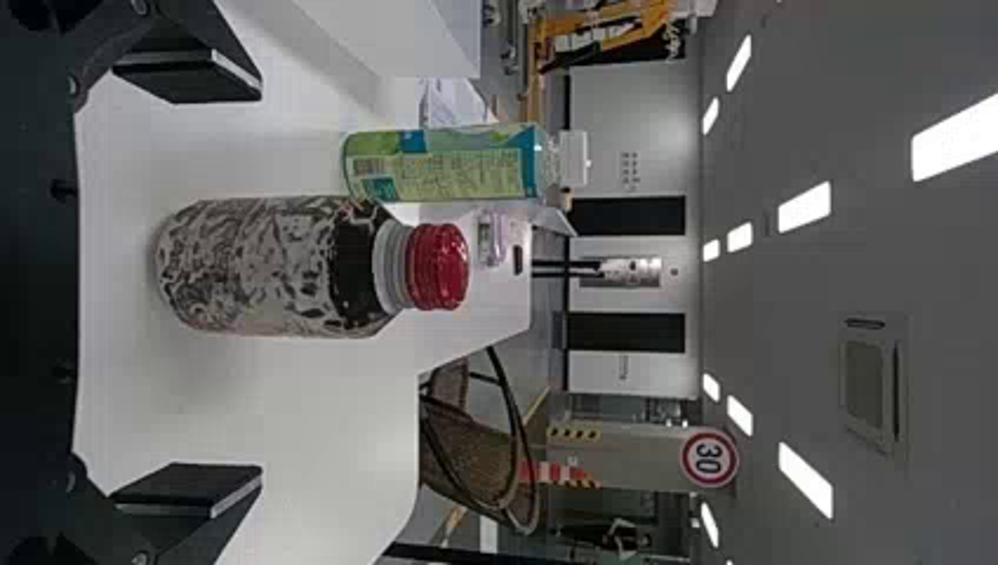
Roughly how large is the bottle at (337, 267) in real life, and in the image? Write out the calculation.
Physical span ≈ 13.5 cm
Edges: (154, 267), (467, 267)
Span in the image = 467 − 154 = 313 px
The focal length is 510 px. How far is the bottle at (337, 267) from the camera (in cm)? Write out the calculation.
Depth = focal length × physical span / span in the image = 510 × 13.5 / 313 = 22.0 cm
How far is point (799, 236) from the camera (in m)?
4.40
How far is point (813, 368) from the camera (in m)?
4.01
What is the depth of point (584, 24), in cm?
493.5
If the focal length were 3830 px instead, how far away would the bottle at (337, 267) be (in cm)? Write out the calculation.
Depth = focal length × physical span / span in the image = 3830 × 13.5 / 313 = 165.2 cm
